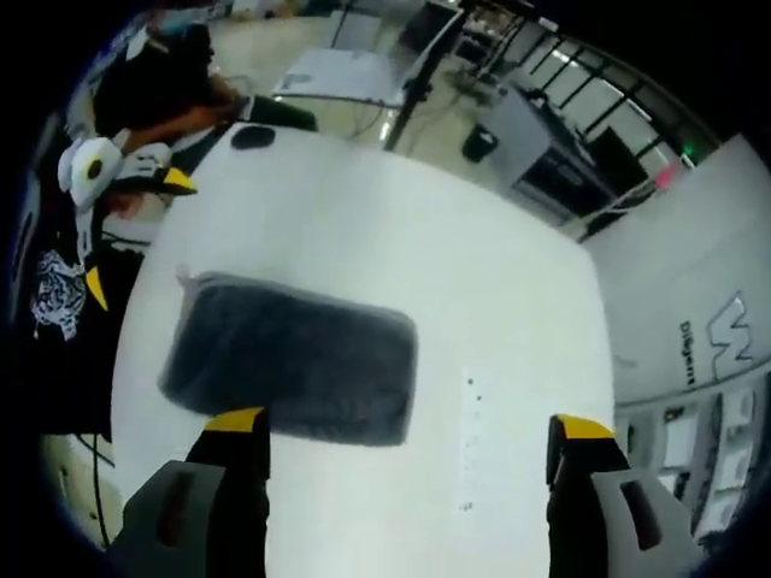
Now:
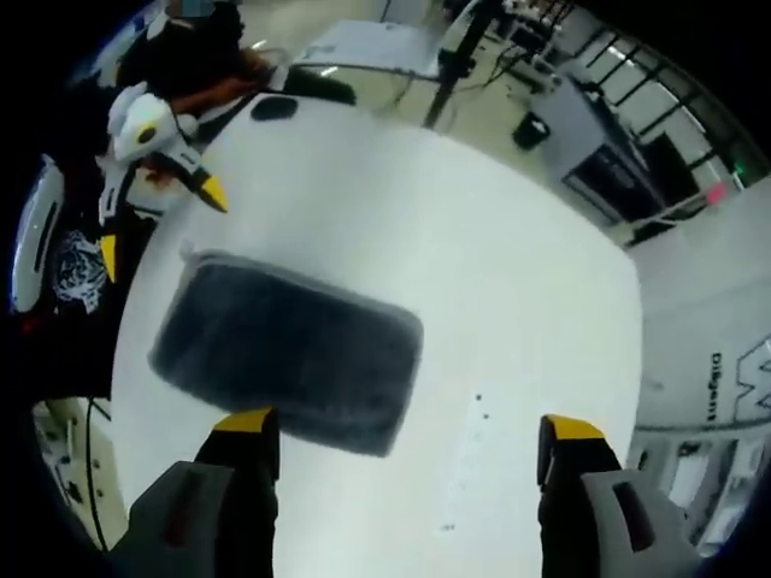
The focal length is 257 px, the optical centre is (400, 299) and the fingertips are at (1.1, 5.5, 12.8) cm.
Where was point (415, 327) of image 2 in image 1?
[409, 326]
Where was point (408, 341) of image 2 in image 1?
[405, 339]
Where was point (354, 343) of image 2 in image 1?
[357, 345]
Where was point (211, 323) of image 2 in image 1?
[220, 341]
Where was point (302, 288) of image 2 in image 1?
[301, 300]
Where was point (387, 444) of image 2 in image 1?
[401, 432]
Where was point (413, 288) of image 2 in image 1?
[400, 293]
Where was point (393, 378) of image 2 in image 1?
[396, 374]
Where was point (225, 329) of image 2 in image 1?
[235, 345]
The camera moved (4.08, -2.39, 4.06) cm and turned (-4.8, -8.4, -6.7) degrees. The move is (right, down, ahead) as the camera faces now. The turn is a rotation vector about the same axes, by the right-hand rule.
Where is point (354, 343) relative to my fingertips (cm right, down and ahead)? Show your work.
In image 1: (357, 345)
Lens distortion: small
With the camera's turn undone = (357, 345) rotated by (4.8, 8.4, 6.7) degrees = (392, 320)
Disparity in x = 392 - 354 = 38 px
Pixels from centre = 392 - 400 = -8 px
Depth = (focal length × move right - pixels from centre × move ahead) / disparity = (257 × 4.08 - (-8) × 4.06) / 38 = (1048.56 - (-32.48)) / 38 = 1081.04 / 38 = 28.4 cm
Right of the camera ≈ -5.2 cm
Down from the camera ≈ 5.0 cm
Offset = (right, down, depth) - fingertips = (-5.2, 5.0, 28.4) - (1.1, 5.5, 12.8) = (-6.3, -0.5, 15.6) cm
Between the fingers? no
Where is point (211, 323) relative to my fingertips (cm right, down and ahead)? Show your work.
In image 1: (220, 341)
Lens distortion: too large to triangulate
Depth by eye ≈ 24.1 cm
Right of the camera ≈ -22.3 cm
Down from the camera ≈ 2.8 cm
Offset = (right, down, depth) - fingertips = (-22.3, 2.8, 24.1) - (1.1, 5.5, 12.8) = (-23.4, -2.7, 11.3) cm
Between the fingers? no
